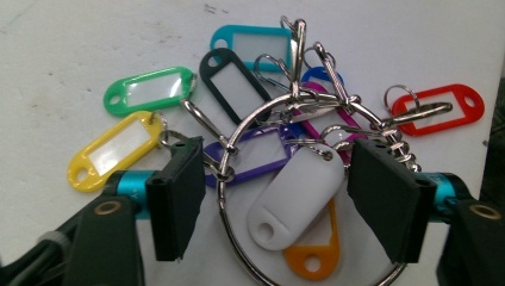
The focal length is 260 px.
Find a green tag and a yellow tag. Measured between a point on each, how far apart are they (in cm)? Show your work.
Green tag: pixel (149, 92), depth ≈ 13.3 cm
Yellow tag: pixel (129, 140), depth ≈ 12.2 cm
Gap in the image plane ≈ 2.5 cm
Depth gap = 13.3 - 12.2 = 1.1 cm
Distance = sqrt(gap in the image plane^2 + depth gap^2) = sqrt(2.5^2 + 1.1^2) = 2.7 cm
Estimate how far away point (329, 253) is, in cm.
10.4
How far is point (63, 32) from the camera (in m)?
0.151
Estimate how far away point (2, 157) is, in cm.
12.4
